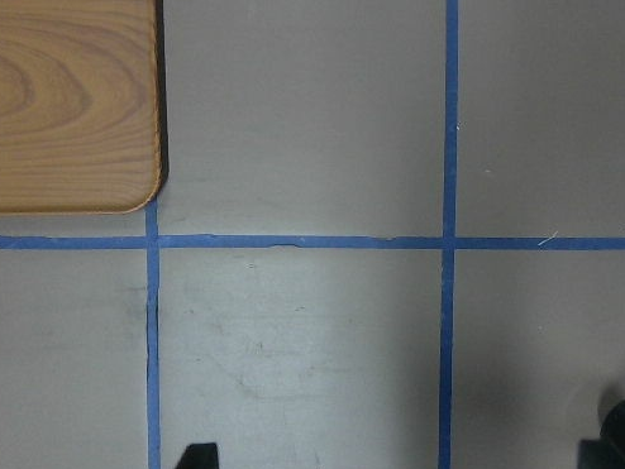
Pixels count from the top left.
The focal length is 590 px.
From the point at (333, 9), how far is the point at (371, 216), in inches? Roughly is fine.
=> 7in
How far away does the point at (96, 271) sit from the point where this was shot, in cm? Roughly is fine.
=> 49cm
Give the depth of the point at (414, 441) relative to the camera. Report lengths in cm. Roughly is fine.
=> 48cm
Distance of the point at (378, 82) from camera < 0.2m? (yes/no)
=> no
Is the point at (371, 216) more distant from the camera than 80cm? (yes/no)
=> no
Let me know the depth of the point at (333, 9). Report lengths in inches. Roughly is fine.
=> 18in
